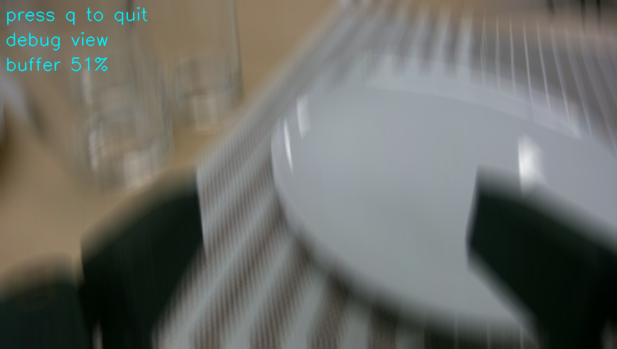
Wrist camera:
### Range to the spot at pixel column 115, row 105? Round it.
16 cm

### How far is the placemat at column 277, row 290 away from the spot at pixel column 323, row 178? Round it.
7 cm

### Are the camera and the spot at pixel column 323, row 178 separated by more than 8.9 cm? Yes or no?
Yes

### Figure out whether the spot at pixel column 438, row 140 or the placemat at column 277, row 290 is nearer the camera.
The placemat at column 277, row 290

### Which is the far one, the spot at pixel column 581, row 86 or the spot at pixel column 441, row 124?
The spot at pixel column 581, row 86

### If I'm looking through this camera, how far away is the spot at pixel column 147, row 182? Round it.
19 cm

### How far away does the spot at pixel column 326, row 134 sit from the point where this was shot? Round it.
21 cm

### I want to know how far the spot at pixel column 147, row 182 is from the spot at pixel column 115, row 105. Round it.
5 cm

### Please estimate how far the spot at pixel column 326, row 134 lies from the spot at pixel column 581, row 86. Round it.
23 cm

